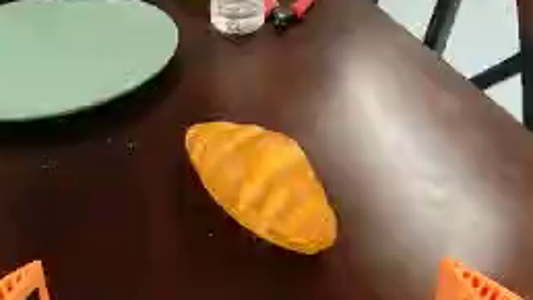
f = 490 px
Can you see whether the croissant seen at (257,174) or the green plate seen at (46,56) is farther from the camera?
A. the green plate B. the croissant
A.
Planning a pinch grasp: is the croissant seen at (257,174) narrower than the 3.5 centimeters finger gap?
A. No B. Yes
A.
